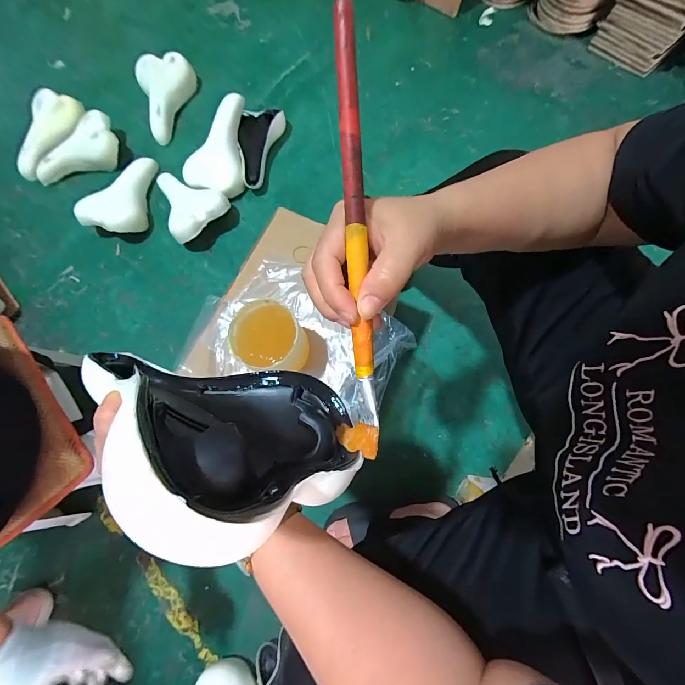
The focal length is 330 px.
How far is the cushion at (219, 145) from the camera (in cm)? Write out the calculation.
Edges: (229, 93), (230, 198)
Physical size ≈ 27.9 cm
Apparent size = sqrt((230 - 229)^2 + (198 - 93)^2) = 105 px
Depth = focal length * physical size / apparent size = 330 * 27.9 / 105 = 87.7 cm
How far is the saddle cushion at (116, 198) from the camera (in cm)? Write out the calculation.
Edges: (73, 209), (148, 209)
Physical size ≈ 19.6 cm
Apparent size = 148 - 73 = 75 px
Depth = focal length * physical size / apparent size = 330 * 19.6 / 75 = 86.2 cm
